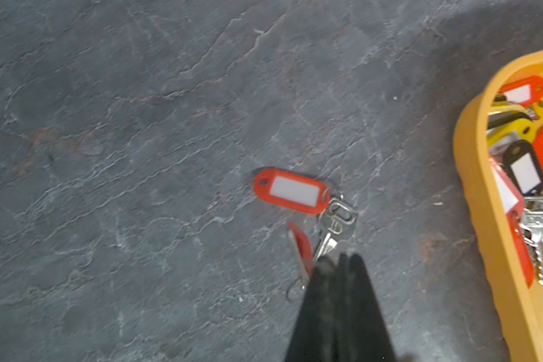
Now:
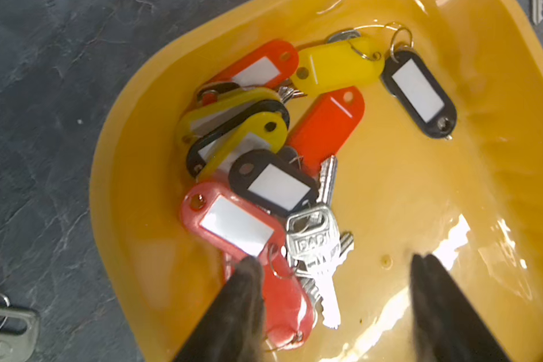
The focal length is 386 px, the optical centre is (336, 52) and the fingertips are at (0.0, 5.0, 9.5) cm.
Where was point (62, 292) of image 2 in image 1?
[372, 203]
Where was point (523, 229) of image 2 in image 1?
out of view
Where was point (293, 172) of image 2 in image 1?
[536, 165]
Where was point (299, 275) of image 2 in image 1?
[526, 241]
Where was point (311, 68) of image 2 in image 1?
out of view
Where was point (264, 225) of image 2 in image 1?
[513, 195]
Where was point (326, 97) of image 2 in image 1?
out of view
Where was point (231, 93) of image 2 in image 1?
[502, 102]
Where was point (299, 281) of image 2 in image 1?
[526, 246]
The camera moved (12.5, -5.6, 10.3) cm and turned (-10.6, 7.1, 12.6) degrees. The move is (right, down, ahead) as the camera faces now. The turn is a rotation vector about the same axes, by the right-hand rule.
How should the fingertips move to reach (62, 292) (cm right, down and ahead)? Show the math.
Match in image 1: (372, 203)
Lens distortion: small
Without the rotation = (372, 203) rotated by (10.6, -7.1, -12.6) degrees = (346, 119)
Parallax in x = 346 - 62 = 284 px
Pixels from centre = 346 - 336 = 10 px
Depth = (focal length * move right - pixels from centre * move ahead) / parallax = (386 * 12.5 - 10 * 10.3) / 284 = (4825 - 103) / 284 = 4722 / 284 = 16.6 cm
Right of the camera ≈ -11.8 cm
Down from the camera ≈ 9.7 cm
From the fingertips = (right, down, depth) - fingertips = (-11.8, 9.7, 16.6) - (0.0, 5.0, 9.5) = (-11.8, 4.7, 7.1) cm
Between the fingers? no
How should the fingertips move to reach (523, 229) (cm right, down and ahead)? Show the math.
Match in image 1: out of view, so can't triangulate
Estimated depth ≈ 19.7 cm
Right of the camera ≈ 9.6 cm
Down from the camera ≈ 8.5 cm
From the fingertips = (right, down, depth) - fingertips = (9.6, 8.5, 19.7) - (0.0, 5.0, 9.5) = (9.6, 3.5, 10.2) cm
Between the fingers? no
